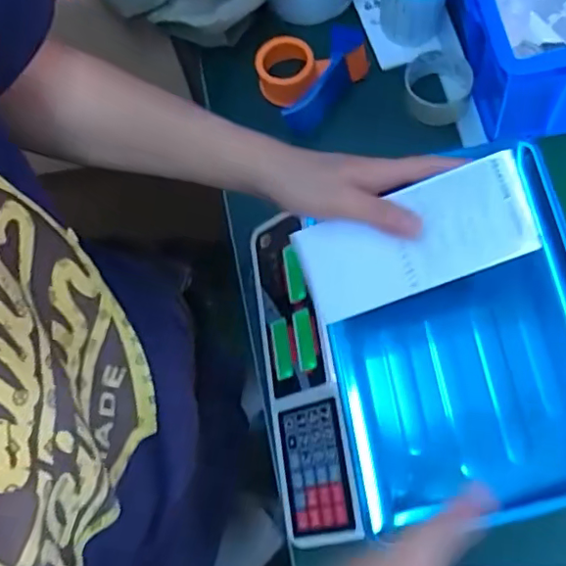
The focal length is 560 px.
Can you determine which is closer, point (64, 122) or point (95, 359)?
point (95, 359)

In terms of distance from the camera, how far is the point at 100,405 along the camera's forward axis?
1.291 feet

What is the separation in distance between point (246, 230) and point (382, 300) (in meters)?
0.298

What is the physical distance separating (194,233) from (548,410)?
45.4 cm

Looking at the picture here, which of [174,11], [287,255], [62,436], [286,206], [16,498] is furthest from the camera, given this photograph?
[174,11]

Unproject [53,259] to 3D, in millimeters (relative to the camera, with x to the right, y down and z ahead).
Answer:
(-120, -15, 348)

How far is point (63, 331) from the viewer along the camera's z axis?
0.362 meters

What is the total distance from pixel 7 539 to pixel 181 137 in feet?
0.846

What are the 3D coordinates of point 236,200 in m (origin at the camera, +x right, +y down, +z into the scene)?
(-0.044, -0.096, 0.654)

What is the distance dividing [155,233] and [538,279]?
45.8 centimetres

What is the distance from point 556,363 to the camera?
488 mm

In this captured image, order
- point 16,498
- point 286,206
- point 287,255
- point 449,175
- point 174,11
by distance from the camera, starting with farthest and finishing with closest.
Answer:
point 174,11, point 287,255, point 286,206, point 449,175, point 16,498

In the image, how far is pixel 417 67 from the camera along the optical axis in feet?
2.266

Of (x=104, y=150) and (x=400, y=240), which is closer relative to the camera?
(x=400, y=240)

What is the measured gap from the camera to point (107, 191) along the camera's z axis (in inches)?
27.64

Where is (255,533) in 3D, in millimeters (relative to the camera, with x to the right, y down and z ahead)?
(-25, 339, 832)

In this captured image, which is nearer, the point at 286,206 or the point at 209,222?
the point at 286,206

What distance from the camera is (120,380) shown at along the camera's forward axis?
0.407 metres

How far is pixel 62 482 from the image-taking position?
1.034ft

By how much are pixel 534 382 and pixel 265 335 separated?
0.282 m

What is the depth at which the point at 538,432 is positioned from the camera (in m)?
0.486

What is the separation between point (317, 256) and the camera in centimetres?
40.7

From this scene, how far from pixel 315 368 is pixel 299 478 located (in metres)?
0.106
